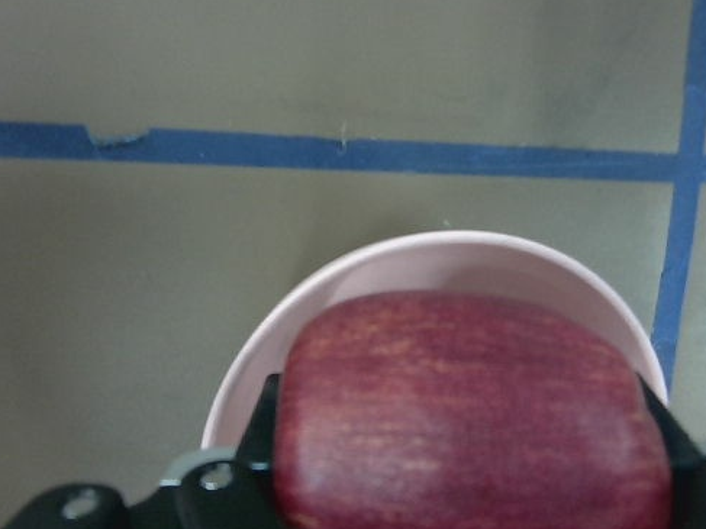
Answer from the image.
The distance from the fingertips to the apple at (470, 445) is 4.8 centimeters.
